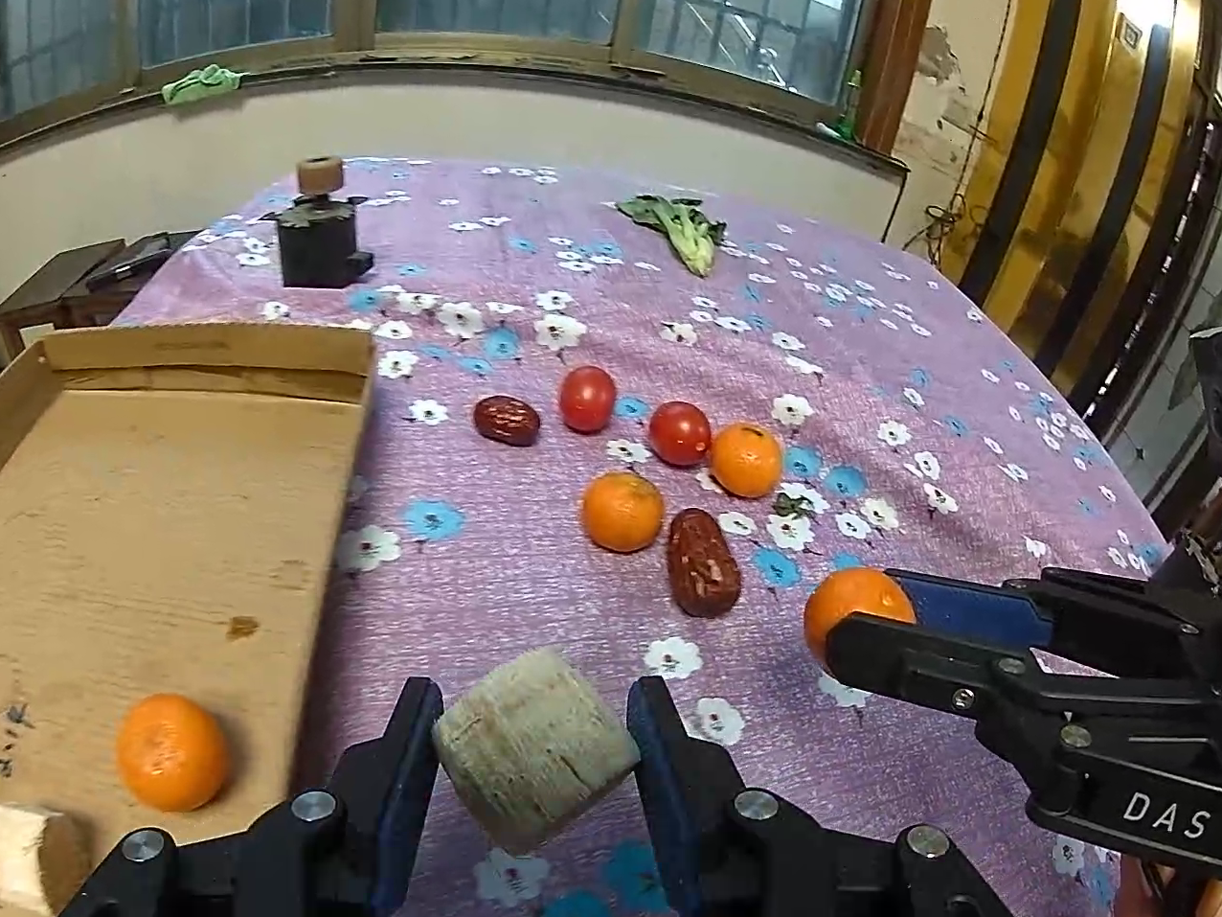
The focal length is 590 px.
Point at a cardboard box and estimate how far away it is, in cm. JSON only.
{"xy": [84, 533], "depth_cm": 19.5}
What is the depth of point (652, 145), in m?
1.133
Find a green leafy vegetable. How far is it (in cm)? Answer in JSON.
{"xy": [684, 222], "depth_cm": 48.7}
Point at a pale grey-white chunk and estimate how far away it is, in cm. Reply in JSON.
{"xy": [534, 760], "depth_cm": 9.5}
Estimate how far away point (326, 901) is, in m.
0.065
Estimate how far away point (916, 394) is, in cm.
37.6
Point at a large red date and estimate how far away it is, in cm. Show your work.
Pixel: (700, 561)
Edges: (668, 571), (733, 555)
Span in pixels = √((733 − 668)² + (571 − 555)²) = 67 px
True span ≈ 2.5 cm
Distance = focal length × true span ÷ span in pixels = 590 × 2.5 ÷ 67 = 22.0 cm
